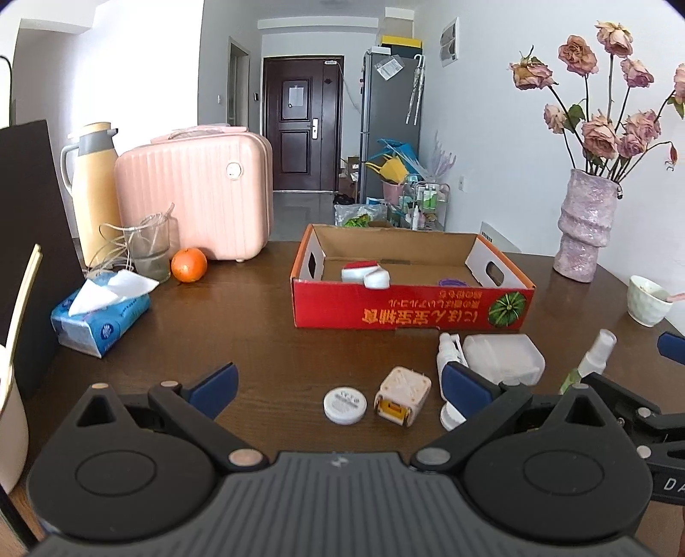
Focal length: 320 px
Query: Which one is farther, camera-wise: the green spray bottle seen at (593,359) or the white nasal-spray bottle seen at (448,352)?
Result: the white nasal-spray bottle
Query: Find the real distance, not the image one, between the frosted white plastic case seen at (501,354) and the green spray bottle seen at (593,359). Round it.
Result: 12cm
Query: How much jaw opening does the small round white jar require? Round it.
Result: 4cm
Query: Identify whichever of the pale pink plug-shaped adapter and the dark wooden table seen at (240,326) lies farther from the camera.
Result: the dark wooden table
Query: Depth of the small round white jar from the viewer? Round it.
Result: 28cm
